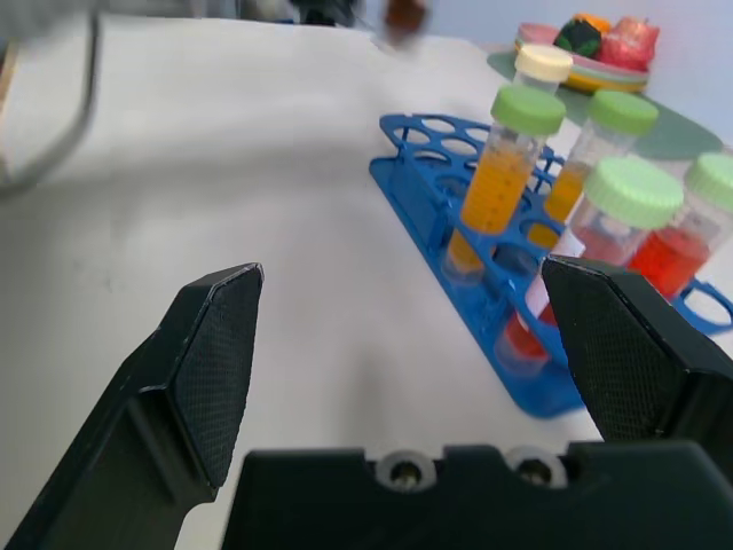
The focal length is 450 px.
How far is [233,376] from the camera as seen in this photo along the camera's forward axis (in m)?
0.081

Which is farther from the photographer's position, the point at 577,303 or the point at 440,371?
the point at 440,371

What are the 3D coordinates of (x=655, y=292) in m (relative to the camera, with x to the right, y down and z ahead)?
(0.048, 0.003, 0.075)

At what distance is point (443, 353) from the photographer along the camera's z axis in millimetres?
242

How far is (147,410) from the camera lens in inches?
2.37

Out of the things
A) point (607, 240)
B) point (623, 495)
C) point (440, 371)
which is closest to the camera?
point (623, 495)

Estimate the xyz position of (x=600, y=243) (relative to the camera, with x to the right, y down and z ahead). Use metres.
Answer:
(0.093, -0.012, 0.180)

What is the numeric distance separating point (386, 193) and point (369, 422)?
18.7 centimetres

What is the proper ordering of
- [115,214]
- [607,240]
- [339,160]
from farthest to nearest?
[339,160]
[115,214]
[607,240]

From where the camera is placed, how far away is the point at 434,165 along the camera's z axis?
31.1 cm

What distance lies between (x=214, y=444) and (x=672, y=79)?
75.8cm

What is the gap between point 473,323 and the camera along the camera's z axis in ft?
0.832

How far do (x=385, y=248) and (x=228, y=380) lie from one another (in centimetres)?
22.6

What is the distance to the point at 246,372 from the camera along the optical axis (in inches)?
3.50

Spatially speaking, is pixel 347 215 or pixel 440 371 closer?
pixel 440 371

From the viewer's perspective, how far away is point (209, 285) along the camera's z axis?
8.0 centimetres

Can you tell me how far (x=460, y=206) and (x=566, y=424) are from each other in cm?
12.9

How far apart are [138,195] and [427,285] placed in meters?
0.197

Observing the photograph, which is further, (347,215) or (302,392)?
(347,215)

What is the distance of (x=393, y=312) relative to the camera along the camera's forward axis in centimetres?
25.8

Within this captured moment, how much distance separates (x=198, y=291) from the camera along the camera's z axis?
3.06 inches

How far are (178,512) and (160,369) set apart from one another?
2.3 cm

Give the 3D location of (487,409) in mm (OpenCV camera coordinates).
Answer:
(59, 66, 219)
